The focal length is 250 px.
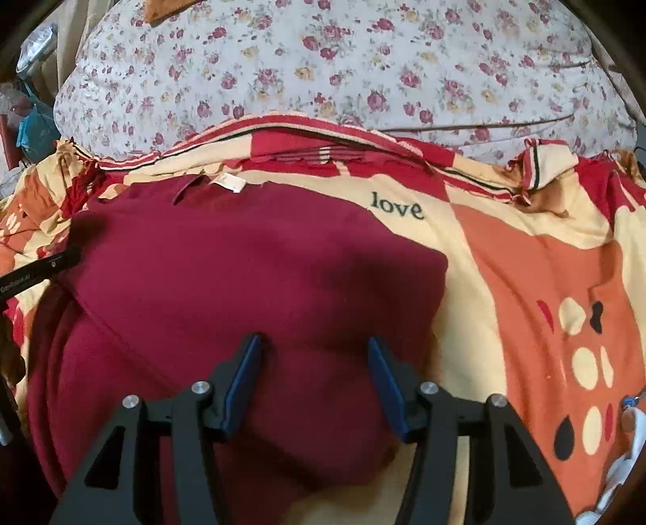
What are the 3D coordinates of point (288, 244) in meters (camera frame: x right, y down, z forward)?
(-0.015, -0.020, 0.154)

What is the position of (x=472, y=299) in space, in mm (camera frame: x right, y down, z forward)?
(112, 16, 146)

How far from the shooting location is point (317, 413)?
0.097m

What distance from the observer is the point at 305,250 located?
149 mm

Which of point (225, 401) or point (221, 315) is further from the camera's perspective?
point (221, 315)

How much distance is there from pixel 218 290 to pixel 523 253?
0.263 metres

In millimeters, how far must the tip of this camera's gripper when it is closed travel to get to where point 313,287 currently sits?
30

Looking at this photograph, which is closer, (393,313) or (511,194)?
(393,313)

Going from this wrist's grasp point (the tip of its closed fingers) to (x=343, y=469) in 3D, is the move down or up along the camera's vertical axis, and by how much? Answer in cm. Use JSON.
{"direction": "down", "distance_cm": 4.9}

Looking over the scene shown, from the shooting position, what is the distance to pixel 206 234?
173mm

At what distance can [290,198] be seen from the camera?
8.42 inches

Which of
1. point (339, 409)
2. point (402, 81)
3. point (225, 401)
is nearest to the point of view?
point (225, 401)

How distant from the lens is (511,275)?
0.506 ft

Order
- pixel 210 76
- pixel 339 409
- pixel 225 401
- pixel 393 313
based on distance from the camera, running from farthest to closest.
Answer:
pixel 210 76
pixel 393 313
pixel 339 409
pixel 225 401

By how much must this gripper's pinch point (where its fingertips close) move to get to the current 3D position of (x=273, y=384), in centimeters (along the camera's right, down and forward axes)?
(-1.9, 1.3, -2.5)

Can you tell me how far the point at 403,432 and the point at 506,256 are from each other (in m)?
0.193

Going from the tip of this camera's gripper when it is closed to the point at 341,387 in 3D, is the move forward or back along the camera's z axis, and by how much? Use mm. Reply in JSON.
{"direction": "back", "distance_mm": 24}

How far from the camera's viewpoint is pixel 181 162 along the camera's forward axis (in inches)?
12.69

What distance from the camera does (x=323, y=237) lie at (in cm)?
15.3

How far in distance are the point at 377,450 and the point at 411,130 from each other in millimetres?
332

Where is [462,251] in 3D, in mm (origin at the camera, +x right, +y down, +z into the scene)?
(123, -20, 175)

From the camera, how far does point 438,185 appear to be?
254 mm

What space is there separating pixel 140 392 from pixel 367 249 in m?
0.159

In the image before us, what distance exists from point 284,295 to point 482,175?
0.300 meters

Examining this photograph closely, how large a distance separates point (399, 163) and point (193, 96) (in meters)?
0.336

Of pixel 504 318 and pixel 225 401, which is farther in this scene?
pixel 504 318

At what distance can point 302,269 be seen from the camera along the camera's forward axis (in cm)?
14.1
